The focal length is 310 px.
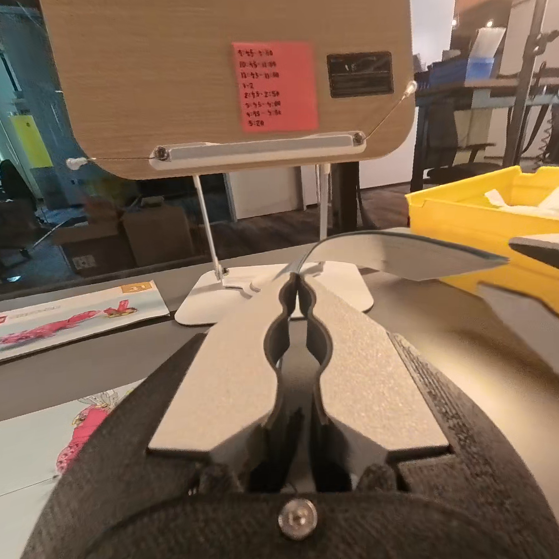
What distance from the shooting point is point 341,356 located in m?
0.085

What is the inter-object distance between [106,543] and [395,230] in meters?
0.620

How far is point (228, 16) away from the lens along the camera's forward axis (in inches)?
12.55

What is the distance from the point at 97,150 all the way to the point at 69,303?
0.208m

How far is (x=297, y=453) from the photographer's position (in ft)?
0.592

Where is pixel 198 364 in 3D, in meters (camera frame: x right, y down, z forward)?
(-0.022, 0.024, 0.085)

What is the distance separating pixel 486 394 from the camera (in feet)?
0.669

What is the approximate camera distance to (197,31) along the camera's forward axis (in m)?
0.317

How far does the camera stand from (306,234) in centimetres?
314.6

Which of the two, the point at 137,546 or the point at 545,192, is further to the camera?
the point at 545,192

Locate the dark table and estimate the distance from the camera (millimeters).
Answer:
[506,400], 198 millimeters

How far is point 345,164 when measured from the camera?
9.217ft

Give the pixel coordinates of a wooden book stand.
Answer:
[212,58]

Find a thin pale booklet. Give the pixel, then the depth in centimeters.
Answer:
[392,254], 16.8 centimeters

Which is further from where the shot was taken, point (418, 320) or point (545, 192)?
point (545, 192)

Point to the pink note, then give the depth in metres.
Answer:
(276,85), 0.328 metres

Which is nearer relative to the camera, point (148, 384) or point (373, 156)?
point (148, 384)

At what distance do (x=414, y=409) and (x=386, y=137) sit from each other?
1.120 feet

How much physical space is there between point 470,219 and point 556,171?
206 mm

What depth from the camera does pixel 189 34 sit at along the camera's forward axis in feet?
1.037

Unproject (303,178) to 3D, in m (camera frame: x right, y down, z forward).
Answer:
(0.341, -1.286, 4.184)
